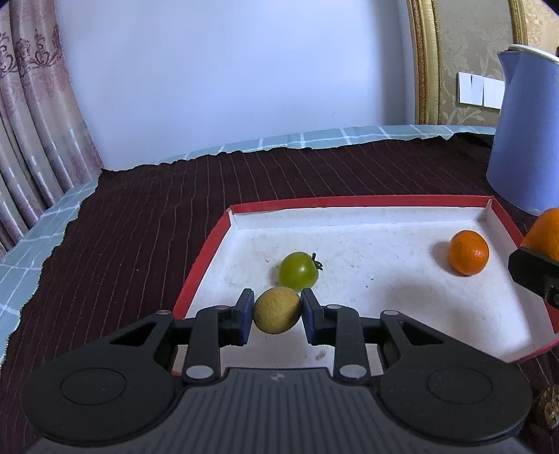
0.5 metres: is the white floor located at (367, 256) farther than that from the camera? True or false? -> False.
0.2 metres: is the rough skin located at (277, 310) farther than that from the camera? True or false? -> False.
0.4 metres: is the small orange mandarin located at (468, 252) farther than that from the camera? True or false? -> False.
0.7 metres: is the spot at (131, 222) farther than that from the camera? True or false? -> False.
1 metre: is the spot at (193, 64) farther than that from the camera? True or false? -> False.
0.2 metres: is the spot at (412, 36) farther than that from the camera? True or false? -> True.
